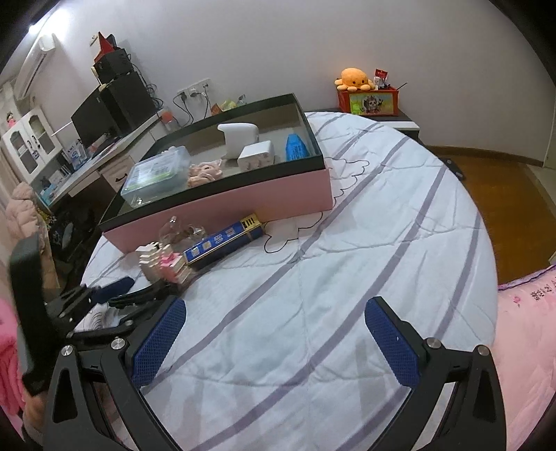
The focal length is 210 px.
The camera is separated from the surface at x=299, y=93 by 108.4 cm.
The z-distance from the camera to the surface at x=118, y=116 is 85.9 cm.
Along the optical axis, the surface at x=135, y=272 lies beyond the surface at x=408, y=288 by 8.8 cm.
